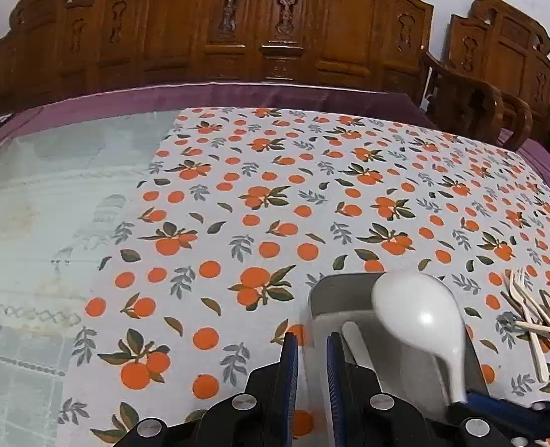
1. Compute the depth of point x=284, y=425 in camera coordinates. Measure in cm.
6.9 cm.
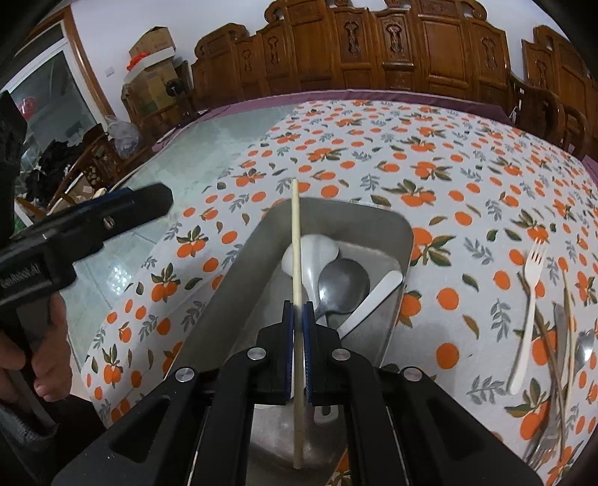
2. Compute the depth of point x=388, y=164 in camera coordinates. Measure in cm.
28.7 cm.
